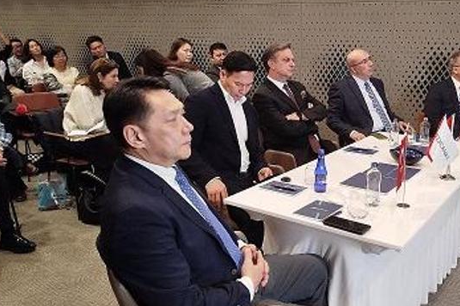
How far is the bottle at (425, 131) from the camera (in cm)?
292.6
